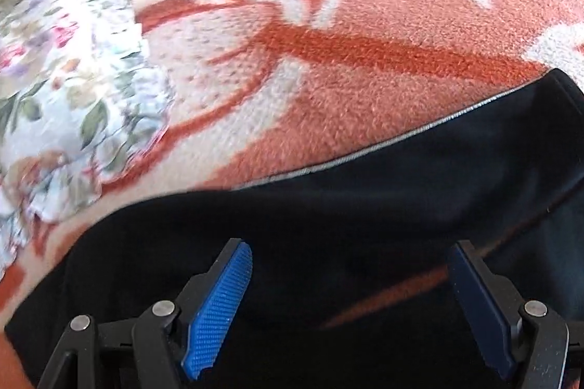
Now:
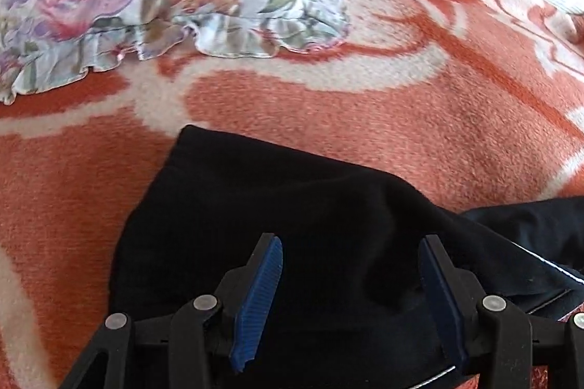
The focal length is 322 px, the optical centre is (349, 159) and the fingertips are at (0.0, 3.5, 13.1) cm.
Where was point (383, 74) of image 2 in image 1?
[213, 149]
